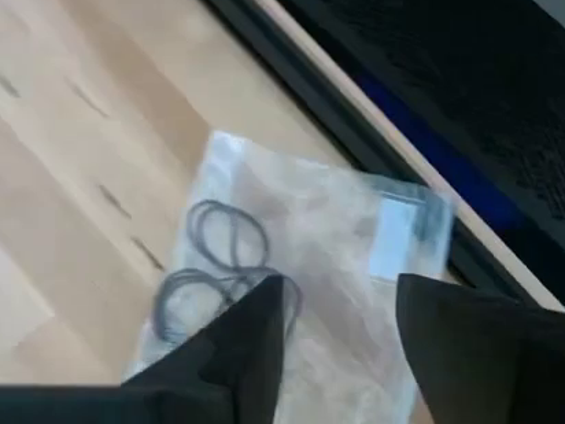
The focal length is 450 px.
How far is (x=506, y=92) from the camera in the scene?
1.645 ft

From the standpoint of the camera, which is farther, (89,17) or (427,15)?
(427,15)

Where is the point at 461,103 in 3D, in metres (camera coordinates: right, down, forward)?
(0.200, -0.121, 0.488)

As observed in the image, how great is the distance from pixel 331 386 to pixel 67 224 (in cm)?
17.2

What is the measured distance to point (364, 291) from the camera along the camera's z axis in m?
0.264

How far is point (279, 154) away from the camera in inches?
10.95

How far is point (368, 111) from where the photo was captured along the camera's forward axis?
282mm

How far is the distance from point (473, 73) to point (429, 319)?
49.3 cm

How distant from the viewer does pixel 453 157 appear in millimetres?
478

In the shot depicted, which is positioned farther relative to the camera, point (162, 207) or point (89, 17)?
point (89, 17)

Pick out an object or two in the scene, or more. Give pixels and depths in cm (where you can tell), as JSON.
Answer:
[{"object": "dark mat", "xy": [502, 89], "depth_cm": 50.2}, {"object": "clear bag", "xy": [324, 240]}]

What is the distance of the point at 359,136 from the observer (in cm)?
27.1

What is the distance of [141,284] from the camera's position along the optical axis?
0.246m

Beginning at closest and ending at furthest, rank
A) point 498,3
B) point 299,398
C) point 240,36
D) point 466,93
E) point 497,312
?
point 497,312 → point 299,398 → point 240,36 → point 466,93 → point 498,3

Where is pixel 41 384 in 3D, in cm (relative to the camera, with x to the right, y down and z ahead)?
(-12.1, 8.7, 22.6)

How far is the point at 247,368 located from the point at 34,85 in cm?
26.1

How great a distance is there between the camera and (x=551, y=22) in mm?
539
